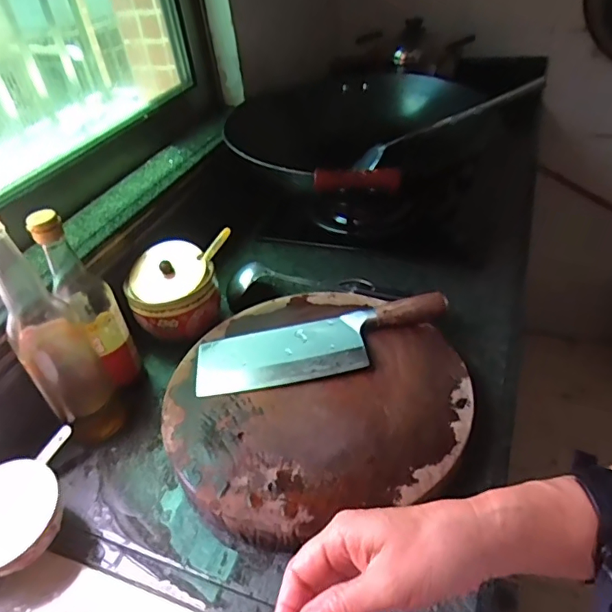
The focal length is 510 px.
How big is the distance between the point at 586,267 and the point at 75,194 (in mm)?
1489

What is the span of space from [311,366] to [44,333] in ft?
0.977

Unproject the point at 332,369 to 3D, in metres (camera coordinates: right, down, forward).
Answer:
(0.031, 0.074, 0.593)

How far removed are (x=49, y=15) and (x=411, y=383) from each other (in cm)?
118.3

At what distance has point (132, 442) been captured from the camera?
600 mm

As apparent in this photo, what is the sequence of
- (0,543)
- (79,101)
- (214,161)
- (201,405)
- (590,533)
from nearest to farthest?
(590,533), (0,543), (201,405), (214,161), (79,101)

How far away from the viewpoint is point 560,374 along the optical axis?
1.708m

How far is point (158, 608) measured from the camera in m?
0.453

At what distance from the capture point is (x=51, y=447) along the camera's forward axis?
569 mm

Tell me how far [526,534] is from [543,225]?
4.619ft

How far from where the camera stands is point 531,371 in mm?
1722

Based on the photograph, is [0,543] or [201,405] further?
[201,405]

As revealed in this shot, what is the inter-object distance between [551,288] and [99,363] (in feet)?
4.990

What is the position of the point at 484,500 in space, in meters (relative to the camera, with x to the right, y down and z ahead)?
(0.106, 0.116, 0.301)

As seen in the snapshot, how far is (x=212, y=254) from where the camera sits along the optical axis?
0.705 m

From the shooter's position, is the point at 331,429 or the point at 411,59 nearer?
the point at 331,429

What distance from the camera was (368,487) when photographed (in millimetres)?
474

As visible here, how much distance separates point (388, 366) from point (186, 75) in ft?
2.360

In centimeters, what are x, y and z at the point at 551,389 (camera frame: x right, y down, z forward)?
(81.8, 27.8, 168.7)

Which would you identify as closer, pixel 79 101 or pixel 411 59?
pixel 411 59

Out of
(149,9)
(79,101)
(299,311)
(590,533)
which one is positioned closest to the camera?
(590,533)

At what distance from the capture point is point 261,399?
573mm

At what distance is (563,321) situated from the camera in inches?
67.99
